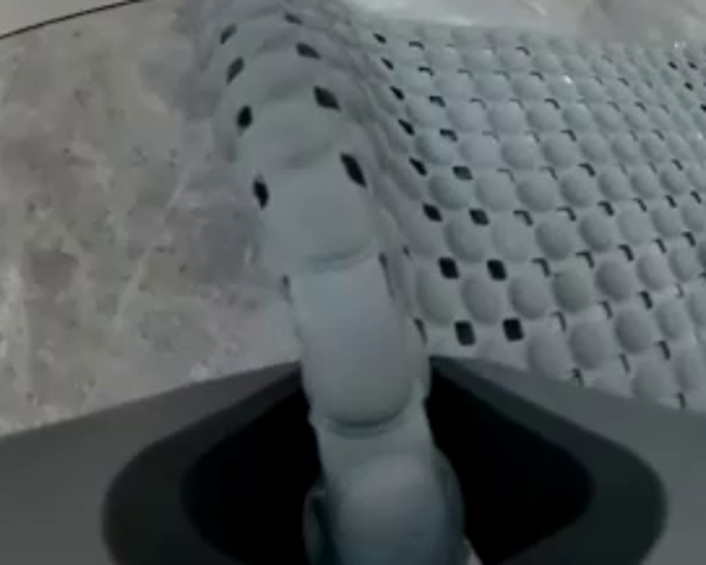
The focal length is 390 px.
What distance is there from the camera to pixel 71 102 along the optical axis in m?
0.20

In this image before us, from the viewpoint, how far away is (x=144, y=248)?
180mm

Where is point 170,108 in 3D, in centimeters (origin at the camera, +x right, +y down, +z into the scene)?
(-11.0, -9.8, 20.6)

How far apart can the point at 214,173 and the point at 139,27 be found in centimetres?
14.9

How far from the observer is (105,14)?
0.746 ft

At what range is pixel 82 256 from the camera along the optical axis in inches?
6.96

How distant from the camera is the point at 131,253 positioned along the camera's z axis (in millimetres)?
179

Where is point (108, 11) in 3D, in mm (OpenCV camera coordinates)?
(-195, -193, 228)

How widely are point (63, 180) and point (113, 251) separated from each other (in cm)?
5.7

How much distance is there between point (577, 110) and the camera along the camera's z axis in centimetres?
19.4

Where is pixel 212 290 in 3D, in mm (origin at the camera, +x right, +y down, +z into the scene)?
(-63, 5, 178)

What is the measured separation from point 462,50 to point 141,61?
0.699 feet

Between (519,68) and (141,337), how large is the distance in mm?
255

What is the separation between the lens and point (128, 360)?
0.542 ft

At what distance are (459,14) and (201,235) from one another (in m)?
0.26

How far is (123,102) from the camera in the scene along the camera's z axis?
204 millimetres

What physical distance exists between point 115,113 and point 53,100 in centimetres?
5.2

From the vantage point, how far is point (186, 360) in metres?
0.17
